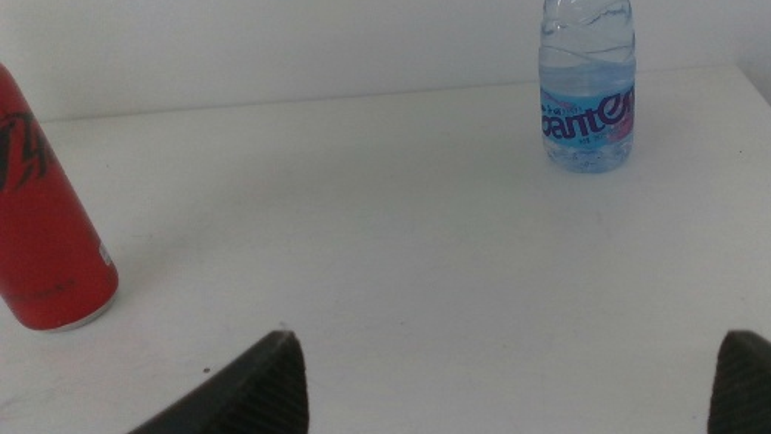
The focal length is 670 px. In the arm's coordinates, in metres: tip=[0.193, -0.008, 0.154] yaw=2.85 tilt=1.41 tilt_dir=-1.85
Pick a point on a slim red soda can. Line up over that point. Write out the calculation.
Slim red soda can: pixel (45, 225)
Going straight down, the gripper lands: below the image
Offset right in the image ≈ -0.240 m
Offset up in the image ≈ 0.212 m
Image right, in the arm's axes = (cos(yaw), sin(yaw)) = (cos(2.85), sin(2.85)) = (-0.958, 0.287)
Image up, in the arm's axes = (-sin(yaw), cos(yaw)) = (-0.287, -0.958)
Move = offset right × image right + offset up × image up = -0.240 × (-0.958, 0.287) + 0.212 × (-0.287, -0.958) = (0.169, -0.272) m
Goal = tip + move = (0.193, -0.008) + (0.169, -0.272) = (0.362, -0.280) m
Distance to move = √(0.169² + (-0.272)²) = 0.320 m
Lined up to begin with (within 0.02 m)? 0.320 ≥ 0.02, so no
